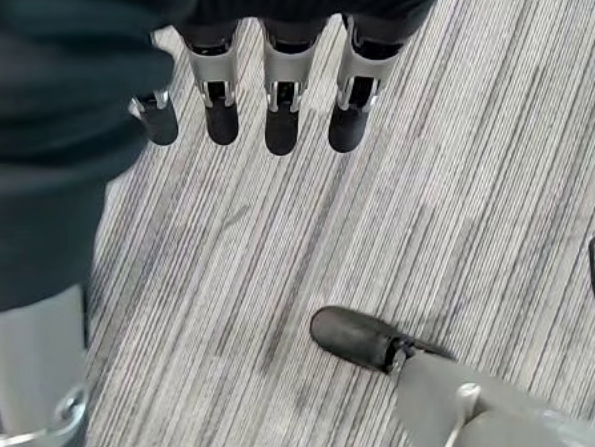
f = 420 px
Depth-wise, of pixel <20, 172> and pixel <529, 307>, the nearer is pixel <20, 172>.
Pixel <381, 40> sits 11.9 cm from the camera.
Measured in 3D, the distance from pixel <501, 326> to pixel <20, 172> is 61.1 cm.
